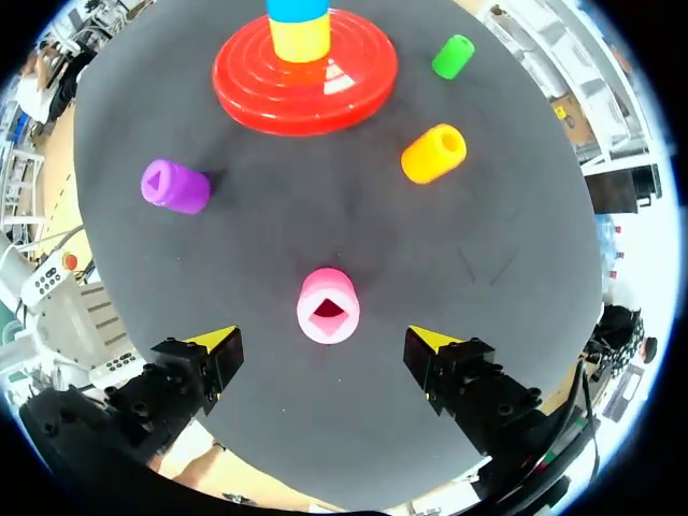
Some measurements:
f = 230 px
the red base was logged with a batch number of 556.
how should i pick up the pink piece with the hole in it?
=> grip it gently by its sides
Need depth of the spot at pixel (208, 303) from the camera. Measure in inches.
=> 6.7 in
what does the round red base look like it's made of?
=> it looks like shiny plastic.
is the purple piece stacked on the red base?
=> no, it's on the table
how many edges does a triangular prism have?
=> a triangular prism has nine edges.
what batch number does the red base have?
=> 556
